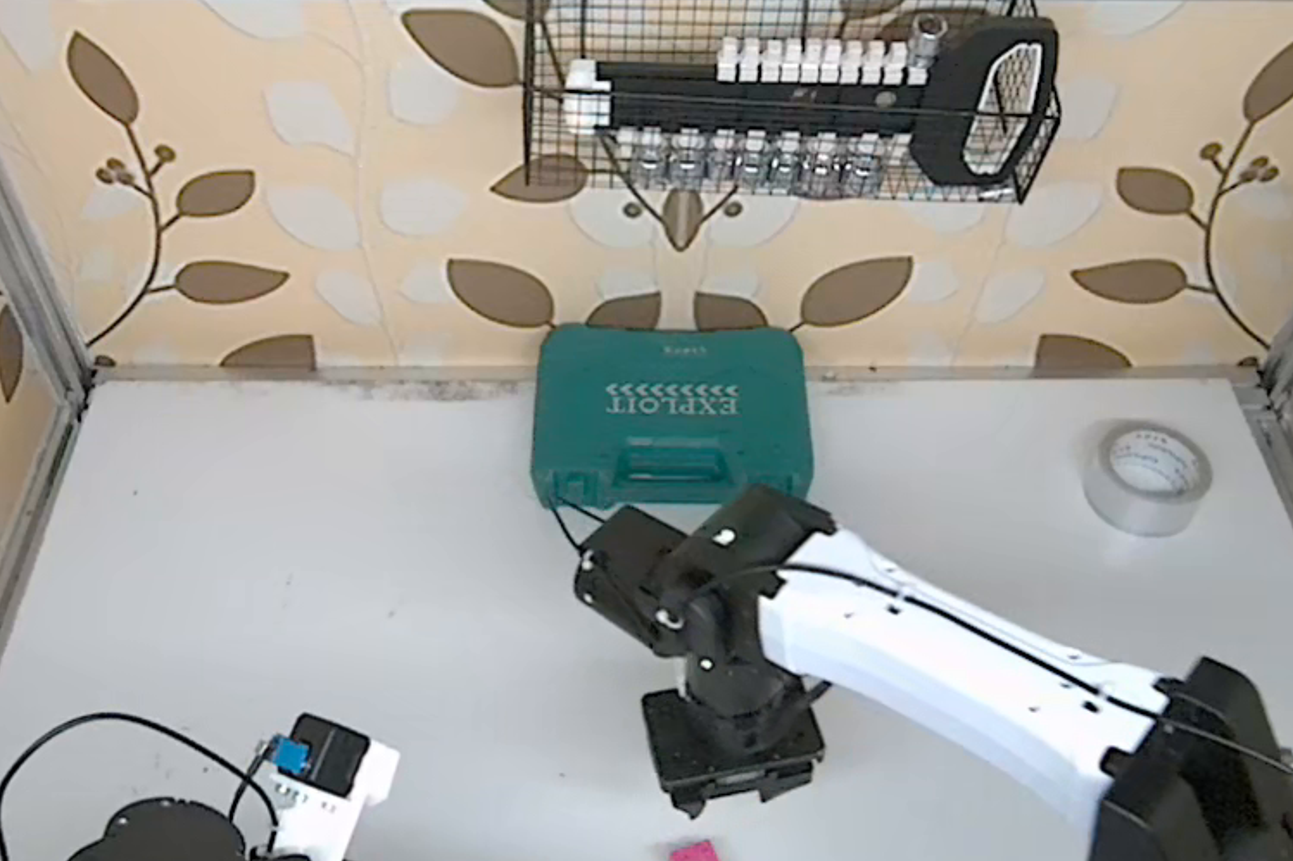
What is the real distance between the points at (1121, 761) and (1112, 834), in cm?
2.9
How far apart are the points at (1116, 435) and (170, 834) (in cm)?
90.4
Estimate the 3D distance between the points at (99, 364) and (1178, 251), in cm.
103.1
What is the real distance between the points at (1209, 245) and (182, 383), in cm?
96.5
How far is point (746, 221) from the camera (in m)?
1.127
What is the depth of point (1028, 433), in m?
1.145
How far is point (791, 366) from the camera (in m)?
1.190
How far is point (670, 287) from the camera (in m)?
1.186
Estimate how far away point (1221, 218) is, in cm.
112.2
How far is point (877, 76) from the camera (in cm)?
83.6
